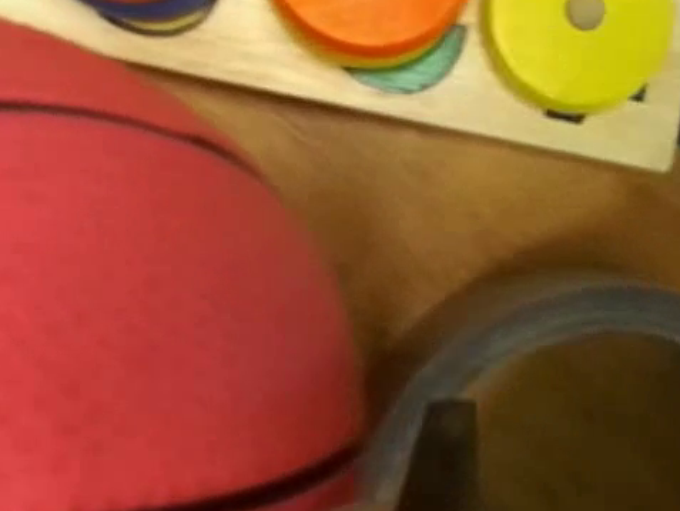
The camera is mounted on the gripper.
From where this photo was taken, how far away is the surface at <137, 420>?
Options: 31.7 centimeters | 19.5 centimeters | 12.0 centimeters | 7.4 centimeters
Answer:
12.0 centimeters
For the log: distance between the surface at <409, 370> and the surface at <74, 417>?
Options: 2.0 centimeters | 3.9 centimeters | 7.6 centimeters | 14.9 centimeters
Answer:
7.6 centimeters
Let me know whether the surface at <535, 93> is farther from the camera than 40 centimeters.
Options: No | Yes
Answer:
No
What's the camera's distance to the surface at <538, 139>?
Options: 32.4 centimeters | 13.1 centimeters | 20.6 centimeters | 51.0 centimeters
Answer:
20.6 centimeters
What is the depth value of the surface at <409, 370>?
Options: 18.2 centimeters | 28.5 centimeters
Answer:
18.2 centimeters
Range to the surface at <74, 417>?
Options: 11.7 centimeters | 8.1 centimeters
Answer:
11.7 centimeters
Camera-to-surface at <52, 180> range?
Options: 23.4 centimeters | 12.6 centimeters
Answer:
12.6 centimeters
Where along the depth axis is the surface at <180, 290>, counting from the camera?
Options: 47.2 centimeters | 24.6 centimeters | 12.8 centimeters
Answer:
12.8 centimeters
